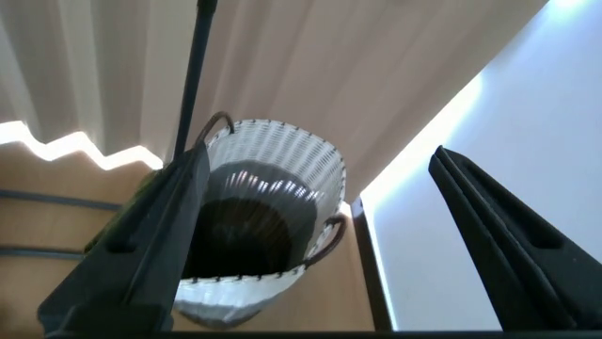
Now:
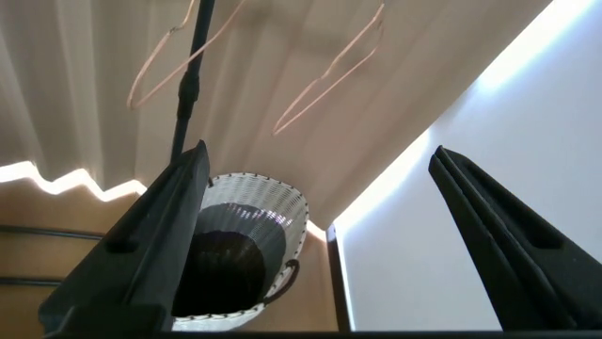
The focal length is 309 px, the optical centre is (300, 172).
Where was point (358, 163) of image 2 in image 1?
[393, 121]
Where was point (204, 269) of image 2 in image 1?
[221, 244]
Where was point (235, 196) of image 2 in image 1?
[258, 151]
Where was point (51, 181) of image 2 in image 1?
[45, 143]
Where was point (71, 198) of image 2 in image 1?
[68, 164]
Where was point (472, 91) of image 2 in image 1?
[539, 20]
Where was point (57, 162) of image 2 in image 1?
[52, 124]
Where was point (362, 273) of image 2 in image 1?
[399, 247]
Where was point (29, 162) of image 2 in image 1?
[20, 122]
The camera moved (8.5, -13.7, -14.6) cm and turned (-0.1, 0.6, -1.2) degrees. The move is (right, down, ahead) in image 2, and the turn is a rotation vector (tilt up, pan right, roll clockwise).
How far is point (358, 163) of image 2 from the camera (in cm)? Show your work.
In image 1: (393, 121)
Lens distortion: small
Corrected for the turn = (393, 121) rotated by (0.1, -0.6, 1.2) degrees = (391, 123)
Shift in y = 123 - 163 = -40 px
Pixels from centre = 123 - 172 = -49 px
Depth = (focal length × move down - pixels from centre × move ahead) / shift = (309 × (-13.7) - (-49) × (-14.6)) / (-40) = (-4233.3 - 715.4) / (-40) = -4948.7 / (-40) = 123.7 cm
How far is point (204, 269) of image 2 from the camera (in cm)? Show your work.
In image 1: (221, 244)
Lens distortion: small
Corrected for the turn = (221, 244) rotated by (0.1, -0.6, 1.2) degrees = (216, 242)
Shift in y = 242 - 269 = -27 px
Pixels from centre = 242 - 172 = 70 px
Depth = (focal length × move down - pixels from centre × move ahead) / shift = (309 × (-13.7) - 70 × (-14.6)) / (-27) = (-4233.3 - (-1022)) / (-27) = -3211.3 / (-27) = 118.9 cm
